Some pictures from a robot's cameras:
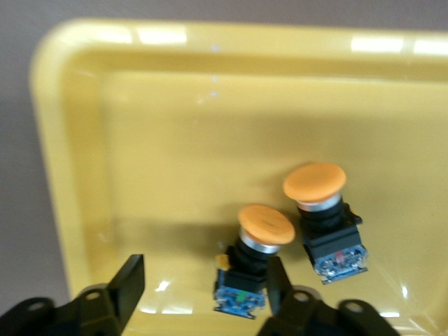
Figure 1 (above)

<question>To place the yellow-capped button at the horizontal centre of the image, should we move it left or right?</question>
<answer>left</answer>
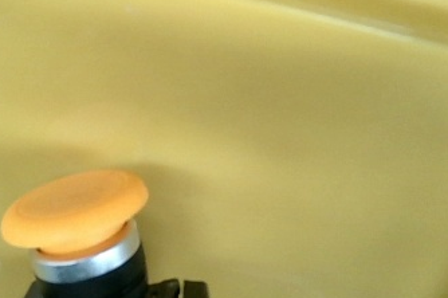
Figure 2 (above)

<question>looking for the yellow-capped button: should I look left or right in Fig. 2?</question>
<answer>left</answer>
